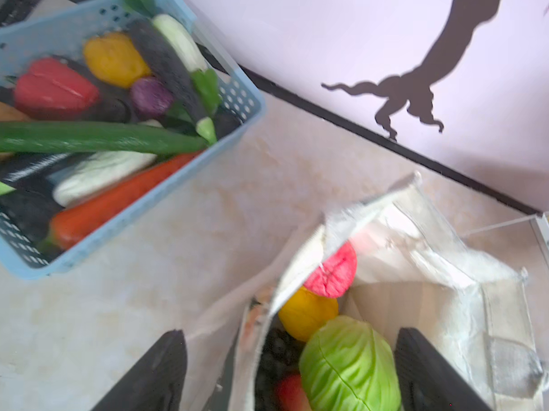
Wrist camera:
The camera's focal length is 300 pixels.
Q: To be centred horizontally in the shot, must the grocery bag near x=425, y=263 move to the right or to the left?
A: left
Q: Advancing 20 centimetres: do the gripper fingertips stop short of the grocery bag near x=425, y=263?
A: no
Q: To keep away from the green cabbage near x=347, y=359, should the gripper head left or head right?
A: left
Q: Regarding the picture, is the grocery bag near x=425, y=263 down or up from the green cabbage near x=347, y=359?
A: up
